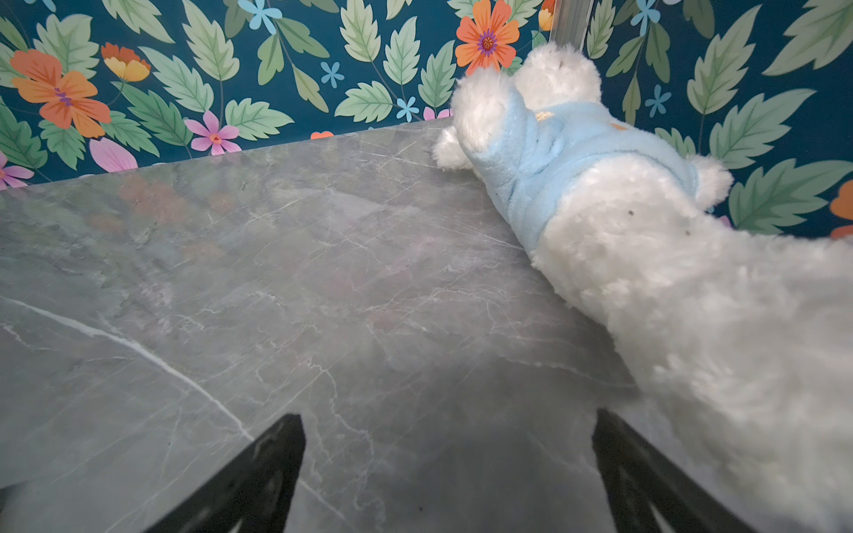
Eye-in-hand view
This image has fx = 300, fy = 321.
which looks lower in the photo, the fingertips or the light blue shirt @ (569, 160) The fingertips.
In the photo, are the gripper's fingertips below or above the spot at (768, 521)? Above.
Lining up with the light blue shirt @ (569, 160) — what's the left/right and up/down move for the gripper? Right: 6.3 cm, then up: 6.3 cm.
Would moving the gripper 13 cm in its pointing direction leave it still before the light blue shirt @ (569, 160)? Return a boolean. False
